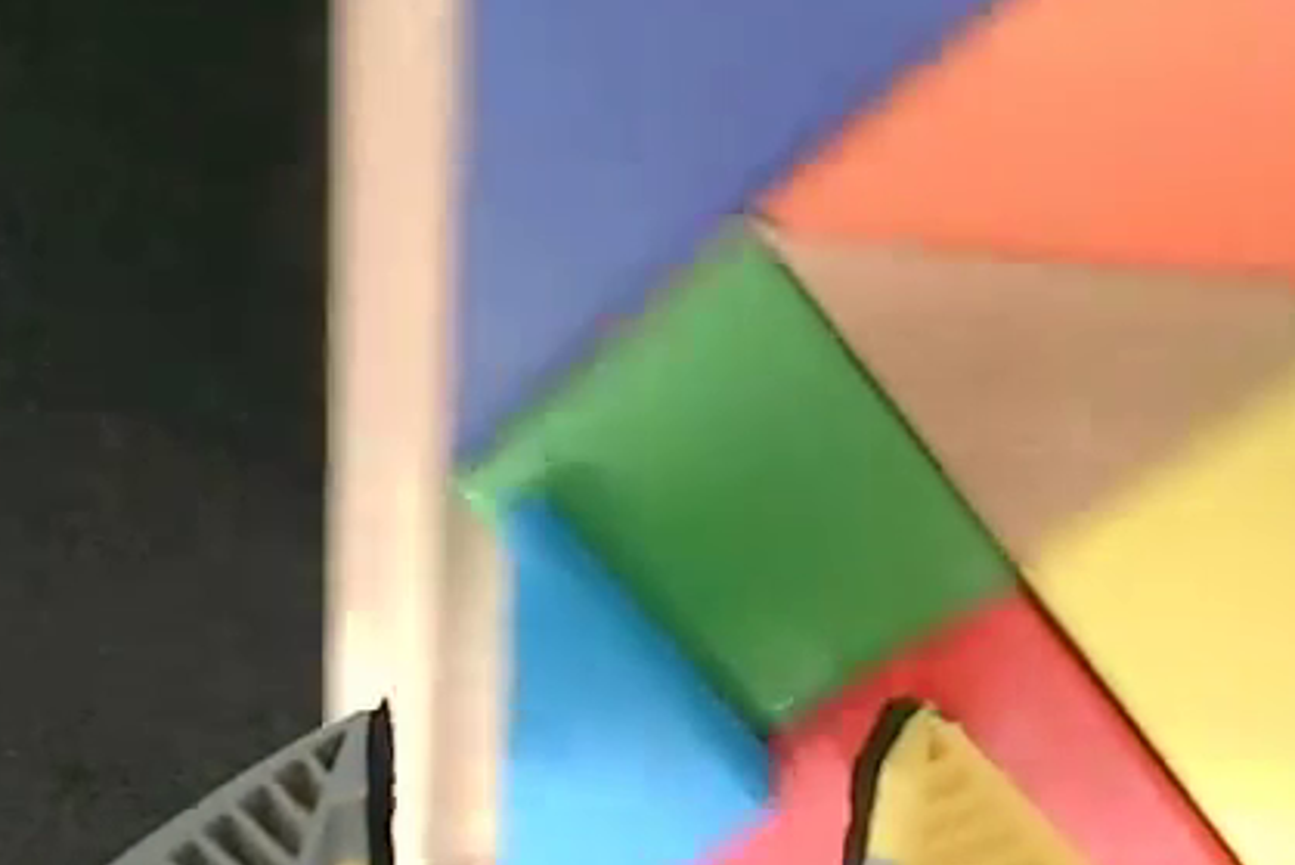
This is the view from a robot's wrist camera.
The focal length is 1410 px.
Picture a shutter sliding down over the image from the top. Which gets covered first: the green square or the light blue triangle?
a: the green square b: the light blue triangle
a
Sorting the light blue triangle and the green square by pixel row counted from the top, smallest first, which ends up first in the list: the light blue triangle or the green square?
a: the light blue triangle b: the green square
b
